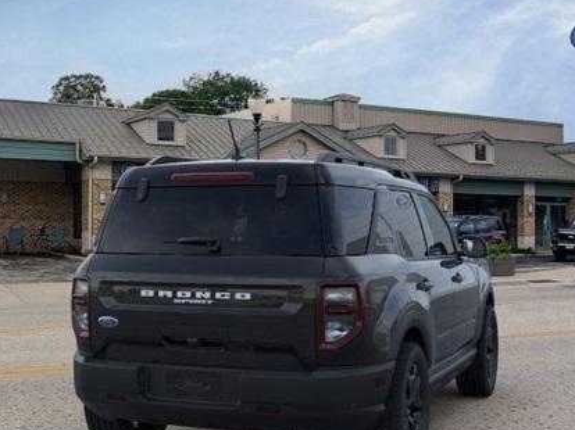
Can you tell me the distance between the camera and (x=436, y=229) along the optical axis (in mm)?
6420

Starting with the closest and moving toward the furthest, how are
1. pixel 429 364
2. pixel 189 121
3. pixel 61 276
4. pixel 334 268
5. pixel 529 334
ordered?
pixel 334 268 < pixel 429 364 < pixel 529 334 < pixel 61 276 < pixel 189 121

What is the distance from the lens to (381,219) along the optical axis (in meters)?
5.12

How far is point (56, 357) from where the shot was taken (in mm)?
8845

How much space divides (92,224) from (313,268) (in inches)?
993

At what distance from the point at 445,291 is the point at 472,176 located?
3279 centimetres

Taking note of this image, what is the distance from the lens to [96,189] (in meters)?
28.9

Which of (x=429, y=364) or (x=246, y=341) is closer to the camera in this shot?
(x=246, y=341)

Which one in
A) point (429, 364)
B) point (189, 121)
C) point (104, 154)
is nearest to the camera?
point (429, 364)

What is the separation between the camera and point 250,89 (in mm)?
77158

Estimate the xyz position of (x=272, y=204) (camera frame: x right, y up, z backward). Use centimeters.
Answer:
(-8, 6, -468)

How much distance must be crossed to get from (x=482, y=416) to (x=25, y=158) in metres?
24.3

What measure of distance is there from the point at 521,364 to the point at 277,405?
5189 mm

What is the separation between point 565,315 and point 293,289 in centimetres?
1010

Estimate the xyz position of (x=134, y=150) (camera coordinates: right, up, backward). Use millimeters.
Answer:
(-5483, 2306, -29875)

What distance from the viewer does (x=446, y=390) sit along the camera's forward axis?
7.56m

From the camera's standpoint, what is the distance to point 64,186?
31.8m

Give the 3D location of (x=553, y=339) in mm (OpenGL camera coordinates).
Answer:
(3359, -1572, -10688)

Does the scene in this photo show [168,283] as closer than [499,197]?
Yes

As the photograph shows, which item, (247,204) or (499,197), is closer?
(247,204)

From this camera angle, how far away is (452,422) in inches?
252

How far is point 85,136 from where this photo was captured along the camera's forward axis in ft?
99.0

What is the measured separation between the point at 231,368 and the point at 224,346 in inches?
4.9
